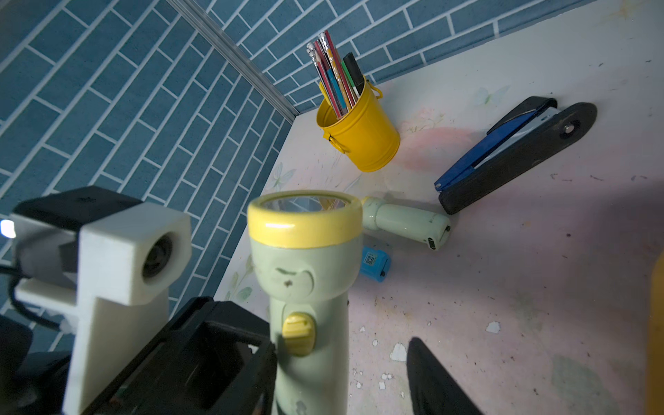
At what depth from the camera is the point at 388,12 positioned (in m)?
0.442

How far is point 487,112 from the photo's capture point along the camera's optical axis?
1.084 feet

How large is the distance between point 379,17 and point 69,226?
54.7 cm

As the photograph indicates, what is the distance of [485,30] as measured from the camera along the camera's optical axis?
0.406 metres

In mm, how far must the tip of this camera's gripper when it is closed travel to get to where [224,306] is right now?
89

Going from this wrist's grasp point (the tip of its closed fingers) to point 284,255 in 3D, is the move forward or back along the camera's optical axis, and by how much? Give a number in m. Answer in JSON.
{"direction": "back", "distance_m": 0.017}

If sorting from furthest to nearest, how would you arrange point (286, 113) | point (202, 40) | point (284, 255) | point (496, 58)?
point (286, 113)
point (202, 40)
point (496, 58)
point (284, 255)

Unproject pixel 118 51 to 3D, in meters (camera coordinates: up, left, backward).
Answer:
(0.311, 0.443, -0.480)

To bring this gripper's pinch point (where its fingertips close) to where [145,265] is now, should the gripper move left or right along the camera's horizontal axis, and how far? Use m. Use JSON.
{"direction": "left", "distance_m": 0.073}

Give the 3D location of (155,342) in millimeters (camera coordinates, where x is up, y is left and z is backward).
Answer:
(-60, 88, -115)

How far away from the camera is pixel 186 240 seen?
10.7 centimetres

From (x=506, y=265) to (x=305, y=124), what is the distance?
57.4 cm

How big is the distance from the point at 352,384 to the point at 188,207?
0.530 meters

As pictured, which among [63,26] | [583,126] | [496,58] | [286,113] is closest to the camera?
[583,126]

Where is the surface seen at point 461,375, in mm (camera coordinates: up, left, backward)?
(-145, -123, -224)

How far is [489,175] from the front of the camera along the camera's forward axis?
0.260m

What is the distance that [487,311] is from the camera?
23.3 centimetres

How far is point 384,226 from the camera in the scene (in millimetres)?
311

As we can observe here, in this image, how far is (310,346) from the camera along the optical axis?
89 mm

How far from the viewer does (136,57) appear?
499 mm

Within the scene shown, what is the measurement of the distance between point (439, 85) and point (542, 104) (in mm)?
184

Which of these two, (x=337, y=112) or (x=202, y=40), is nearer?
(x=337, y=112)

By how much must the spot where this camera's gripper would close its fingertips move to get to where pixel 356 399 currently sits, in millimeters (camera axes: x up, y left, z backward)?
(-152, -26, -178)

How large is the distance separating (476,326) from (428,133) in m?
0.269

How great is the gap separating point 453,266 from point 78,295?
0.980 feet

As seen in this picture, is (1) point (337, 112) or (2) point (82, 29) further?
(2) point (82, 29)

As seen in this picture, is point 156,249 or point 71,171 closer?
point 156,249
